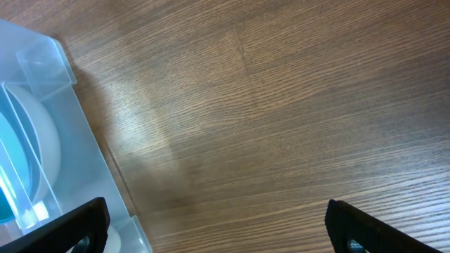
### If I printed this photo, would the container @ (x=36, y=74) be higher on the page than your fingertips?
yes

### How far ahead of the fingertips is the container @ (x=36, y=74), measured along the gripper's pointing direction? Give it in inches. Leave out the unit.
7.3

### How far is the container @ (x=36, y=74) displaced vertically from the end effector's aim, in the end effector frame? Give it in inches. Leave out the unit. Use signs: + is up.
+0.7

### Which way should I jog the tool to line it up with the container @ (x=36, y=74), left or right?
left

